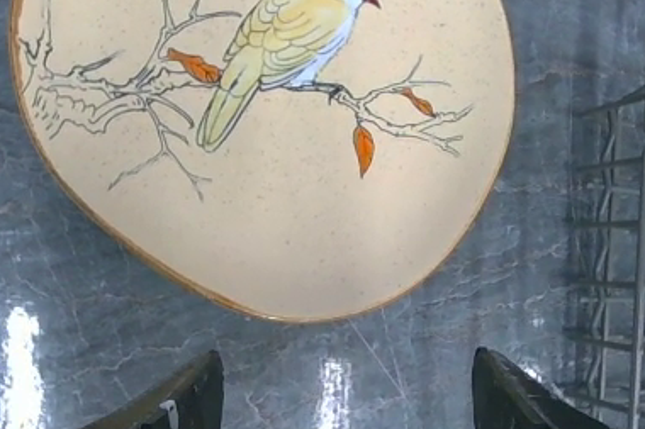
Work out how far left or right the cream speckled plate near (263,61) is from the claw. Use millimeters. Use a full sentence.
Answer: The lateral shift required before the jaws line up with the cream speckled plate near (263,61) is 35 millimeters to the left.
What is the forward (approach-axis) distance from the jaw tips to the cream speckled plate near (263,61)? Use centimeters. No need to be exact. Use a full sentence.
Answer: The approach depth from the fingertips to the cream speckled plate near (263,61) is about 16 centimeters.
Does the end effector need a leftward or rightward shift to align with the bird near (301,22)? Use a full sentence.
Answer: The bird near (301,22) lies to the gripper's left.
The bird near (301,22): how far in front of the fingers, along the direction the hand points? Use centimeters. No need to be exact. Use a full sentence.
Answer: The forward distance from the fingertips along the gripper's axis to the bird near (301,22) is 18 centimeters.
